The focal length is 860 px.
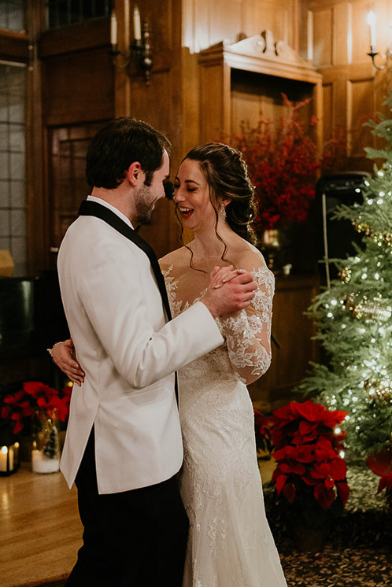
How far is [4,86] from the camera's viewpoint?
7607mm

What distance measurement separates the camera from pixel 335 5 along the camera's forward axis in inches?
271

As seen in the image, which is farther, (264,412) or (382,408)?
(264,412)

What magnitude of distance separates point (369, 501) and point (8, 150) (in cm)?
477

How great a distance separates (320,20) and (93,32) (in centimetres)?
189

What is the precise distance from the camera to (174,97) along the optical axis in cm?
629

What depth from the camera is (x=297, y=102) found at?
23.4 ft

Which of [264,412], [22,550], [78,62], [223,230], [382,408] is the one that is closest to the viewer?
[223,230]

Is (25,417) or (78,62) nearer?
(25,417)

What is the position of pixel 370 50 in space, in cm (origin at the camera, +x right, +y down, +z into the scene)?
(131, -182, 652)

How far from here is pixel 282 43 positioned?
6627mm

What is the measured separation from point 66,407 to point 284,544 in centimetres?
155

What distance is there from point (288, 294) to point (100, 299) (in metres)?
4.44

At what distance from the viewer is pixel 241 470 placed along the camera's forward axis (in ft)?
7.79

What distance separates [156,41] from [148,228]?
4.53ft

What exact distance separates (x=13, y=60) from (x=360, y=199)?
11.3 feet

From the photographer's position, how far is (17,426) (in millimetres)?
4816

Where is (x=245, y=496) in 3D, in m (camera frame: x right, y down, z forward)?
(0.14, 0.56, 2.37)

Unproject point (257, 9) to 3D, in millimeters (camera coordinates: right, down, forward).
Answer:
(486, -2234, 6823)

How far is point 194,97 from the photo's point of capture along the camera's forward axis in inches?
249

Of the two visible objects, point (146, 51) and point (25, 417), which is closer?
point (25, 417)

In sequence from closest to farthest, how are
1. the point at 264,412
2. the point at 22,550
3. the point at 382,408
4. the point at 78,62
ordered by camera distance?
1. the point at 22,550
2. the point at 382,408
3. the point at 264,412
4. the point at 78,62

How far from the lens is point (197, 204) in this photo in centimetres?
243
